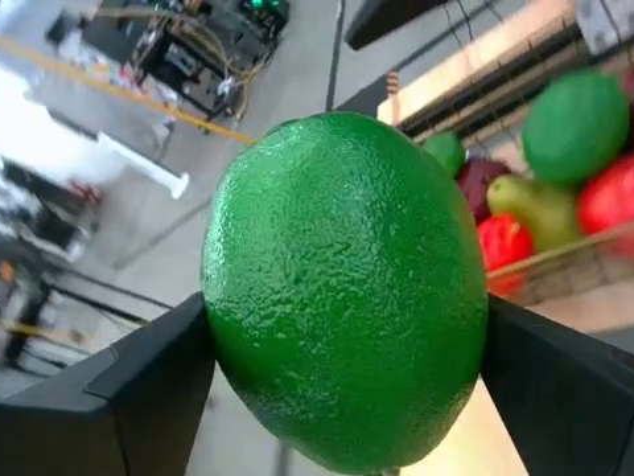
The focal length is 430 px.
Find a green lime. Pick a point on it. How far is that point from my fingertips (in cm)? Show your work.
Where the fingertips would meet: at (342, 316), depth ≈ 11.0 cm
Green lime: at (342, 290), depth ≈ 8.1 cm
Forward = object depth - fingertip depth = 8.1 - 11.0 = -2.9 cm
Right of the fingertips ≈ -0.3 cm
Down from the fingertips ≈ -1.0 cm
Total distance = √(forward² + right² + down²) = √((-2.9)² + (-0.3)² + (-1.0)²) = 3.1 cm
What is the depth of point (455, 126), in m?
0.56
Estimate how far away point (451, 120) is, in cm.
57.0
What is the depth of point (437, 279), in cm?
8.3
